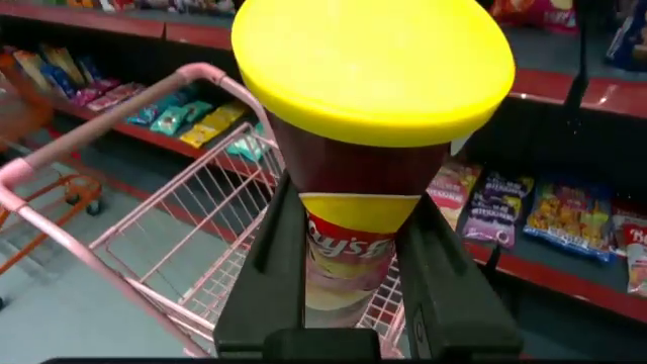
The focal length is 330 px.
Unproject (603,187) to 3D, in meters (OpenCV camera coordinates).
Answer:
(0.680, -0.008, 0.802)

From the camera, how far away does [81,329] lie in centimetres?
120.5

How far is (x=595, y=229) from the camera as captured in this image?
2.371 feet

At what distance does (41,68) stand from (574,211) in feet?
6.927

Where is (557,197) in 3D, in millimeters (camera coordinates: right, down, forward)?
(557, 17, 786)

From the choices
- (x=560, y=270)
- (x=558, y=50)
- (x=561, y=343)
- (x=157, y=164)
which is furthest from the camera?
(x=157, y=164)

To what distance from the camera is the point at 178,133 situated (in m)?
1.142

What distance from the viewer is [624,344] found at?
93.7 centimetres

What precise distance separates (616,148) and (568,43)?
1.234 feet

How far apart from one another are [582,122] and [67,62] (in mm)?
1965

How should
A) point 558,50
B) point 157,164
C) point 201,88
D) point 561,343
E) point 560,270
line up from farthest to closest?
point 157,164
point 201,88
point 561,343
point 560,270
point 558,50

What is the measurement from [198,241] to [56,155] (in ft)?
3.095

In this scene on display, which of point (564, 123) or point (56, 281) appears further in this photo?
point (56, 281)

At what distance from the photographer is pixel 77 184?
1.631 m

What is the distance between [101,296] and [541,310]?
1.579 metres

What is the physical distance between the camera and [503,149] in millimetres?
885

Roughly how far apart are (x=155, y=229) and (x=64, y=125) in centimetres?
118.1

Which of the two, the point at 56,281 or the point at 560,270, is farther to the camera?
the point at 56,281

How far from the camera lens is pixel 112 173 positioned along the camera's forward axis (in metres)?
1.656

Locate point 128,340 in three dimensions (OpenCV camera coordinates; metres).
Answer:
(-0.711, 0.537, 1.163)

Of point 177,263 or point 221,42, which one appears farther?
point 177,263

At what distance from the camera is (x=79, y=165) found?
1.719 meters

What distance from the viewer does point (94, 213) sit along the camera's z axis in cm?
156.2
